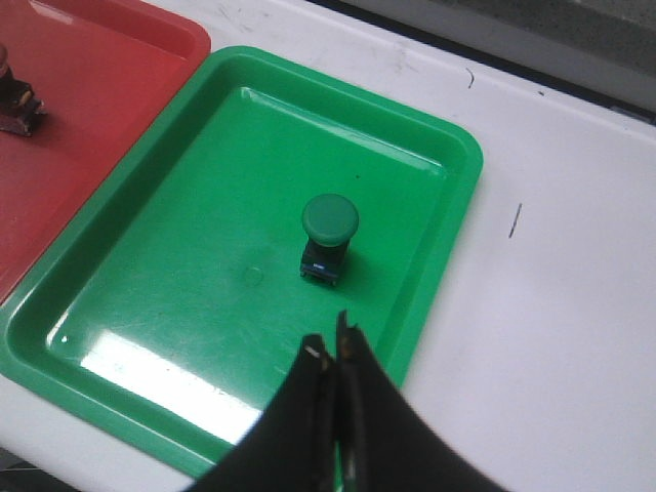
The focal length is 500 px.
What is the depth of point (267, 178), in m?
0.431
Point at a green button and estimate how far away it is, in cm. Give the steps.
Position in the image: (331, 219)
Opposite edges: (302, 220), (358, 220)
Apparent size = 358 - 302 = 56 px
Physical size ≈ 3.6 cm
Distance = focal length · physical size / apparent size = 500 · 3.6 / 56 = 32.1 cm
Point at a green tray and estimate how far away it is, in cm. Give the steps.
Position in the image: (160, 320)
Opposite edges: (145, 450), (339, 82)
Apparent size = √((339 - 145)² + (450 - 82)²) = 416 px
Physical size ≈ 32.4 cm
Distance = focal length · physical size / apparent size = 500 · 32.4 / 416 = 38.9 cm
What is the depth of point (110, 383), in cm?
33.9
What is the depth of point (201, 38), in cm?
46.2
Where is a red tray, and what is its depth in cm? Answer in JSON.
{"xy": [106, 62], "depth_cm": 47.5}
